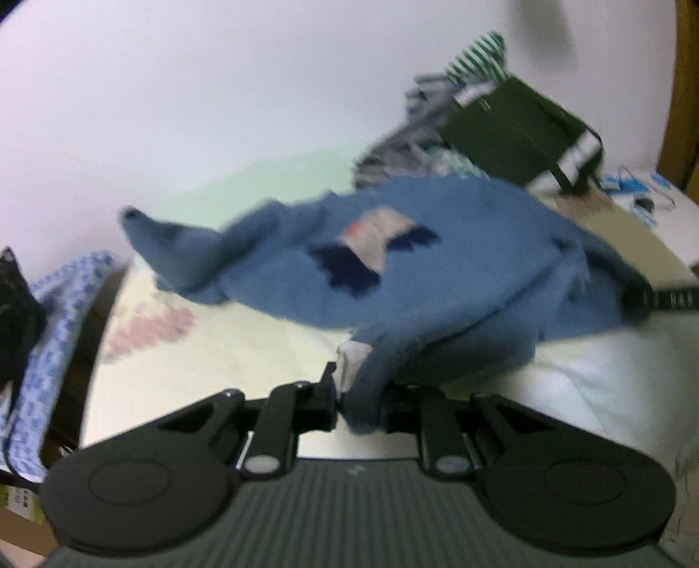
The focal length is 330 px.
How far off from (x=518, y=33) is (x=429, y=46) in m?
0.234

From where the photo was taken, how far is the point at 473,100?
1.496 feet

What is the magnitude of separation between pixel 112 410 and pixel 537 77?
3.158 feet

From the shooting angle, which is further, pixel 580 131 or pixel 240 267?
pixel 580 131

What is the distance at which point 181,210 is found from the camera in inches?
19.94

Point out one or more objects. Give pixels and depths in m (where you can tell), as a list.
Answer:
- small white tag [349, 362]
- pale yellow bed sheet [245, 349]: 0.279 m
- white wall [218, 109]: 0.477 m
- blue sweater [437, 279]

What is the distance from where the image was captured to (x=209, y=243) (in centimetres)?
28.5

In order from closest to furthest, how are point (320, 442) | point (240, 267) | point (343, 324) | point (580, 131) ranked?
point (320, 442), point (343, 324), point (240, 267), point (580, 131)

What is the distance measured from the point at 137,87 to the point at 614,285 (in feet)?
2.450

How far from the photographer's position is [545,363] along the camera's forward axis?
0.224 meters

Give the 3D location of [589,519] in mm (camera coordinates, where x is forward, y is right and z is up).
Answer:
(36, 40, -40)

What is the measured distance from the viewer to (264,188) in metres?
0.515

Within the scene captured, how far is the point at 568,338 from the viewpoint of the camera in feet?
0.772

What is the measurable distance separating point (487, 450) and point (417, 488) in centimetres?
2.7

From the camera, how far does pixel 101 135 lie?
415 millimetres

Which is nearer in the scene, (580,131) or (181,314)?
(181,314)

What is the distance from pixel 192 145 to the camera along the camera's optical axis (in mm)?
502

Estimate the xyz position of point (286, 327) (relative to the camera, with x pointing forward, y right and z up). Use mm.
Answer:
(293, -67, -34)
